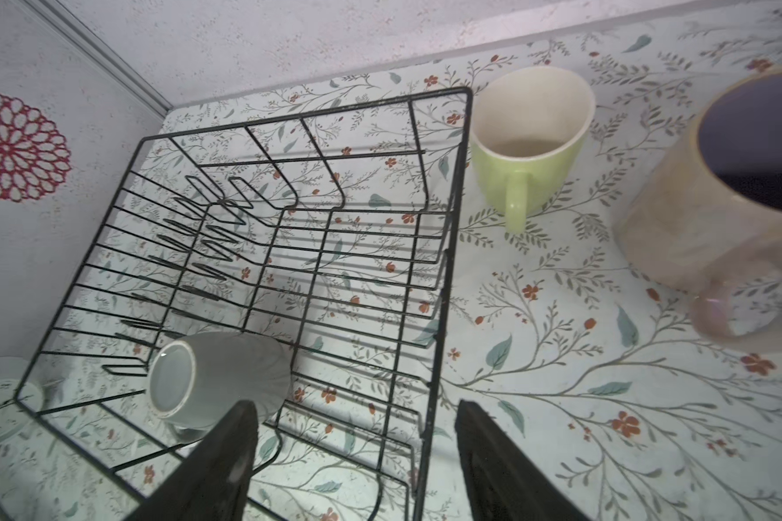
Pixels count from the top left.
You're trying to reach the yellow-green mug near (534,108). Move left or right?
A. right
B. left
A
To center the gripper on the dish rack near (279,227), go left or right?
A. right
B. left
B
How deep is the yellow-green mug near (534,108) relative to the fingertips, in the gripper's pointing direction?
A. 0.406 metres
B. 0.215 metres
B
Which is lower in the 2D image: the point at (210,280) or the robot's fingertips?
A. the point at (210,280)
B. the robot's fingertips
B
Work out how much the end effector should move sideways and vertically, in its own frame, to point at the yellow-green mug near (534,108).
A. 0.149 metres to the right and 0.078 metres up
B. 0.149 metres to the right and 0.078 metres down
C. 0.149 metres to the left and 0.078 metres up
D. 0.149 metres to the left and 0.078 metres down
A
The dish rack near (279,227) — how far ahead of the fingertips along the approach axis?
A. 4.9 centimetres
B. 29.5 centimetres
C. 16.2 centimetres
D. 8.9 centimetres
B
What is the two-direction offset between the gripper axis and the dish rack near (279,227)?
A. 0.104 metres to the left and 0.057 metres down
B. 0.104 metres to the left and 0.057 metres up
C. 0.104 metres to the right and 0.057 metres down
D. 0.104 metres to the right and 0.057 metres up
A
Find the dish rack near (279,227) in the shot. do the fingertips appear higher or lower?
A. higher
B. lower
B
